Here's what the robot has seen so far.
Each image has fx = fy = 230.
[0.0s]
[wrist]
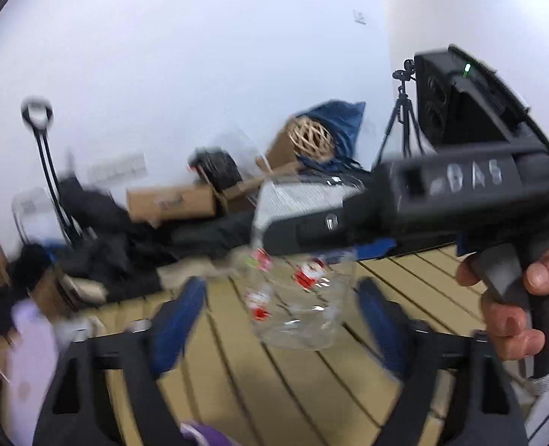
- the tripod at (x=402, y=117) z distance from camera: 906 millimetres
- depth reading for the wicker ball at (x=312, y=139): 842 millimetres
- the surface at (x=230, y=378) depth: 244 millimetres
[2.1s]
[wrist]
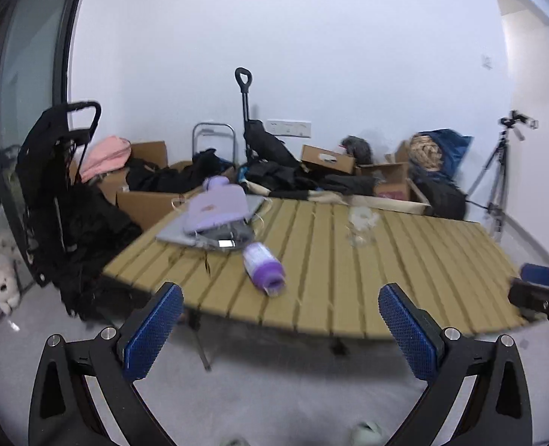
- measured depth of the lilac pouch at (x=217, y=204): 628 millimetres
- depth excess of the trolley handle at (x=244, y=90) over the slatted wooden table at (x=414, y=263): 441 millimetres
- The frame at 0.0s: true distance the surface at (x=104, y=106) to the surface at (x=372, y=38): 1419 millimetres
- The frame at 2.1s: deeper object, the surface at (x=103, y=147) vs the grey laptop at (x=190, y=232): the surface at (x=103, y=147)
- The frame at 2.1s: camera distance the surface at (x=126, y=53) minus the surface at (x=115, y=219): 301 millimetres
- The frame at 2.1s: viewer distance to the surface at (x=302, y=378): 672 millimetres
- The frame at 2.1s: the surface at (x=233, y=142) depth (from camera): 1300 millimetres
